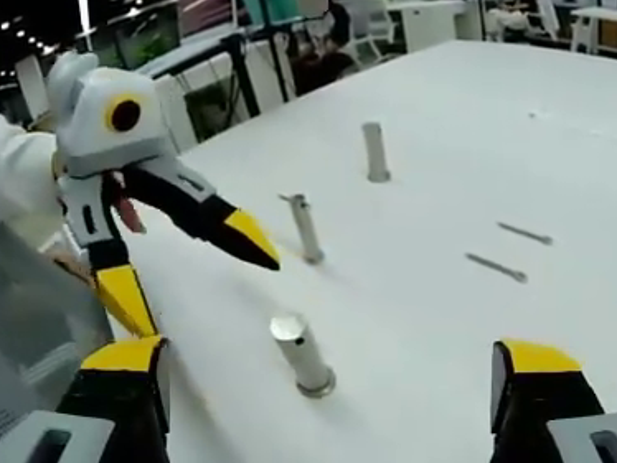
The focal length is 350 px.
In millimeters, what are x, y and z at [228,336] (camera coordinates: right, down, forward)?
(-61, 82, 255)

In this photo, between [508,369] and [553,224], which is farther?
[553,224]

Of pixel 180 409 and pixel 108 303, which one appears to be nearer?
pixel 108 303

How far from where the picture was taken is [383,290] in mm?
259

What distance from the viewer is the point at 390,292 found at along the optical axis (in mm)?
255

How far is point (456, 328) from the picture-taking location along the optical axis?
214 millimetres

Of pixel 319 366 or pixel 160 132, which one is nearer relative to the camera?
pixel 319 366

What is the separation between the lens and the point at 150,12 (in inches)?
159.00

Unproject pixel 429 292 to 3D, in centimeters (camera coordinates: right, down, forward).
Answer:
(8.9, 4.7, 24.4)

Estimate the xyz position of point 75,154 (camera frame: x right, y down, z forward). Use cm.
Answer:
(-14.8, -4.4, 18.1)

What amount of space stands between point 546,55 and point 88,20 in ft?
18.359

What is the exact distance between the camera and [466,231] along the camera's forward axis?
284 millimetres

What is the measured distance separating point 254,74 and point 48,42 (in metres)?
4.343

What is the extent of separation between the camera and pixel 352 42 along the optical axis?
2.336 metres

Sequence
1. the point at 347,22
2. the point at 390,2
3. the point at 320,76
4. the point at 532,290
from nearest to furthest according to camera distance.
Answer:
the point at 532,290, the point at 347,22, the point at 320,76, the point at 390,2

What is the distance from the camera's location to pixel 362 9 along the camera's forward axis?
246.2 centimetres

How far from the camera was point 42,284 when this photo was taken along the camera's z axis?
0.270 meters

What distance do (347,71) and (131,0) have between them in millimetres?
3927

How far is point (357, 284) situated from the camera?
27.1 centimetres

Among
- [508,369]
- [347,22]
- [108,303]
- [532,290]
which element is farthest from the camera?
[347,22]

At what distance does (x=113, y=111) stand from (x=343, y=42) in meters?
2.481

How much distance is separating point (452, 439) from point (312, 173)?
1.122 ft

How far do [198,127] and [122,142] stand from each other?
2206 millimetres
